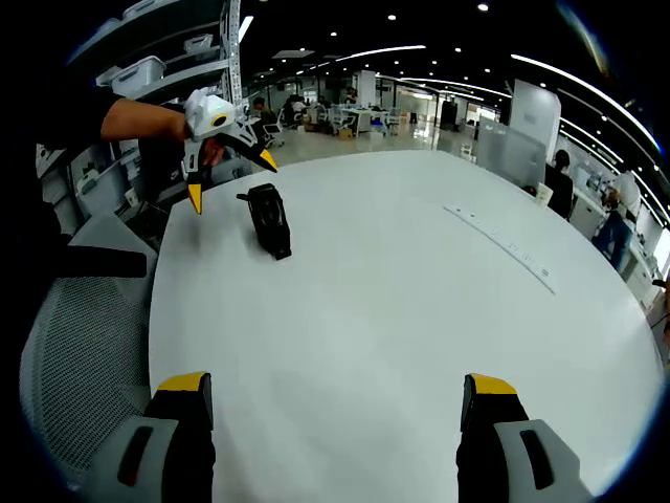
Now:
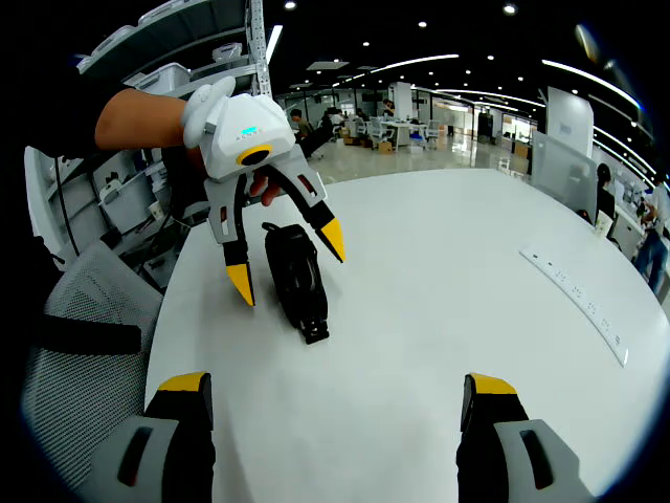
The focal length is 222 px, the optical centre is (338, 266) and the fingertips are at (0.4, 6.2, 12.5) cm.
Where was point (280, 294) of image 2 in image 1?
[257, 230]
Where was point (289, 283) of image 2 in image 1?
[265, 216]
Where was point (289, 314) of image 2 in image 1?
[263, 245]
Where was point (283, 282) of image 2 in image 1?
[263, 219]
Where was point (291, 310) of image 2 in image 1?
[267, 239]
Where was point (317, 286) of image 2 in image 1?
[284, 222]
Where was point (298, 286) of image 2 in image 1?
[272, 218]
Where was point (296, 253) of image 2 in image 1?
[272, 198]
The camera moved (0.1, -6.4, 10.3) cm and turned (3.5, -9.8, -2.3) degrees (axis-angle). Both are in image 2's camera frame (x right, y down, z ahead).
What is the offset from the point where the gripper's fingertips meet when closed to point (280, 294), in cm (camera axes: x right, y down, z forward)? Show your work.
Same point in image 1: (257, 230)
Lens distortion: small
Without the rotation = (257, 230) rotated by (-3.5, 9.8, 2.3) degrees = (299, 243)
Parallax in y = 243 - 294 = -51 px
Pixels from centre = 243 - 266 = -23 px
Depth = (focal length · move down - pixels from centre · move ahead) / parallax = (222 · (-6.4) - (-23) · 10.3) / (-51) = (-1420.8 - (-236.9)) / (-51) = -1183.9 / (-51) = 23.2 cm
Right of the camera ≈ -6.3 cm
Down from the camera ≈ 3.0 cm
Offset = (right, down, depth) - fingertips = (-6.3, 3.0, 23.2) - (0.4, 6.2, 12.5) = (-6.7, -3.2, 10.7) cm
If I closed now, would that point be between the fingertips? no
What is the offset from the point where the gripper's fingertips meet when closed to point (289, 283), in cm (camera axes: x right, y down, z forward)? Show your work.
Same point in image 1: (265, 216)
Lens distortion: too large to triangulate
Depth by eye ≈ 20.0 cm
Right of the camera = (x - centre x) · depth / focal length = (289 - 338) · 20.0 / 222 = -4.4 cm
Down from the camera = (y - centre y) · depth / focal length = (283 - 266) · 20.0 / 222 = 1.5 cm
Offset = (right, down, depth) - fingertips = (-4.4, 1.5, 20.0) - (0.4, 6.2, 12.5) = (-4.8, -4.7, 7.5) cm
If I closed now, would that point be between the fingertips? no
